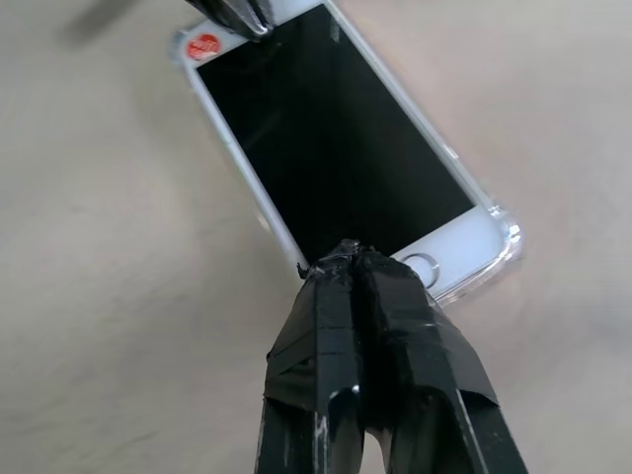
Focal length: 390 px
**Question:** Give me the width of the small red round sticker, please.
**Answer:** 1.1 cm, roughly.

